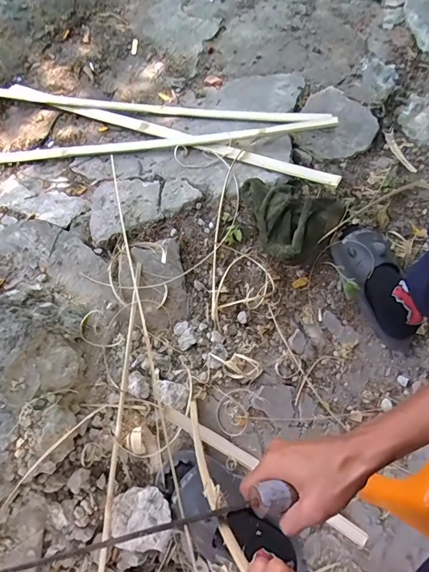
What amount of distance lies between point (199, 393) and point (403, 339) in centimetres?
45.9

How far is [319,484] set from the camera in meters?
0.385

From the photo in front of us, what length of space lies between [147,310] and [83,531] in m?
0.419

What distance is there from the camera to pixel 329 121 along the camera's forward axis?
0.920 m

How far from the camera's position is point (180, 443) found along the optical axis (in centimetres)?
75.4

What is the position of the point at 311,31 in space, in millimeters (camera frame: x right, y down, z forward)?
(306, -804, 1221)

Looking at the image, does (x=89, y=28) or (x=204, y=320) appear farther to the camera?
(x=89, y=28)

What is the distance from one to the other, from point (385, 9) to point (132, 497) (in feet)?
5.022

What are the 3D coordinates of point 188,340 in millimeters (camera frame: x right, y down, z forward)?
(-55, 113, 809)

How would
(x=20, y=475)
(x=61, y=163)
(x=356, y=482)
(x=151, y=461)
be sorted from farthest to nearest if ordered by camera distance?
(x=61, y=163) > (x=151, y=461) > (x=20, y=475) > (x=356, y=482)

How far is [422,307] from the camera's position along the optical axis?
0.692 m

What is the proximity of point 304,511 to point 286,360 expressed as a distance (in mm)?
434

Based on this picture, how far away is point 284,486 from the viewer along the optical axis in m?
0.397

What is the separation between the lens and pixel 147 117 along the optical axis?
1.069 metres

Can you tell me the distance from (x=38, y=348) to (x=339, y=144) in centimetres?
85.1

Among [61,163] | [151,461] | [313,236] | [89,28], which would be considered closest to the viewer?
[151,461]

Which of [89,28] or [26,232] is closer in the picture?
[26,232]

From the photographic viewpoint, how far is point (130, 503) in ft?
2.214

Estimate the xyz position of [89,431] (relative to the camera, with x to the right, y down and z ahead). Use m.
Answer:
(-0.242, 0.280, 0.746)

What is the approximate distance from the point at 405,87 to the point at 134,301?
97.3 centimetres

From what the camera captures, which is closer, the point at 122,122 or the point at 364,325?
the point at 364,325

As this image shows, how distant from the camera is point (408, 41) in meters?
1.139

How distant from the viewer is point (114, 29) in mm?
1249
